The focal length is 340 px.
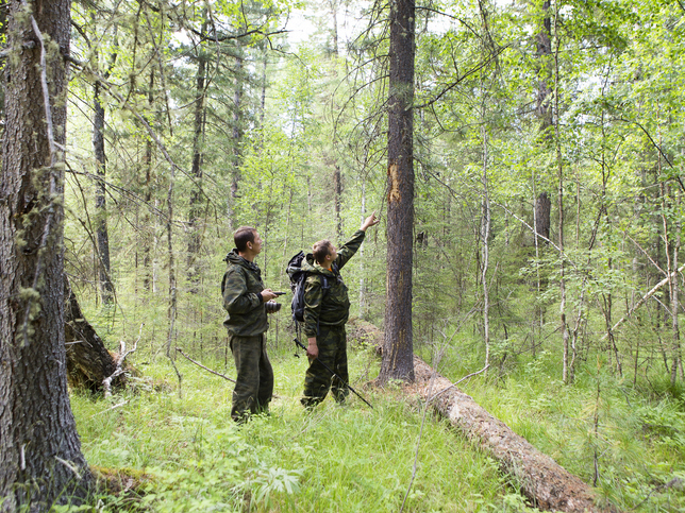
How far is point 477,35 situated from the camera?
4781mm

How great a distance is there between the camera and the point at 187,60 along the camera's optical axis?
38.1 ft

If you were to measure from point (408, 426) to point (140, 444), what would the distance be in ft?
9.75

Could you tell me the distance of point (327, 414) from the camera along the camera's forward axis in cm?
424

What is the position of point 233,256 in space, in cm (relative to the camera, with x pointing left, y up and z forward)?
(135, 0, 412)

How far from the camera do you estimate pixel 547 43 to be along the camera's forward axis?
33.3 feet

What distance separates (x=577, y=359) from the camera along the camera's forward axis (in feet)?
21.4

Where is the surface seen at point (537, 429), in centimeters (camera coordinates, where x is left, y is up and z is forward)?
(-263, -234, 456)

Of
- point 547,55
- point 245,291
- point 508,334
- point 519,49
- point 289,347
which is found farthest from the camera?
point 289,347

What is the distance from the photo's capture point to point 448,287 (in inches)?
335

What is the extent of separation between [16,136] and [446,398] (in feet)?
17.2

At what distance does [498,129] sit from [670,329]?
4525 mm

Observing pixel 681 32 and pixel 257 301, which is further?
pixel 681 32

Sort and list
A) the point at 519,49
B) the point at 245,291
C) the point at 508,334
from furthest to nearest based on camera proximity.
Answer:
the point at 508,334, the point at 519,49, the point at 245,291

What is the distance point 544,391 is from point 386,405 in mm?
3351

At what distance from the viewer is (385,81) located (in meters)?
5.95

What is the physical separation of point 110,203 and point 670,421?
7.50m

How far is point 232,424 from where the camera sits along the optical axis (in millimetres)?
3377

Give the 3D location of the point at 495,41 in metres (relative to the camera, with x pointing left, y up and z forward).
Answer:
(-2.52, 3.56, 5.60)

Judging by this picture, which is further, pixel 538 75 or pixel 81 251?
pixel 538 75

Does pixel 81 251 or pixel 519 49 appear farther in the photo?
pixel 519 49

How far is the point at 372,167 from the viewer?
5930 millimetres

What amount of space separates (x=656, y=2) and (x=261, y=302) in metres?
9.43
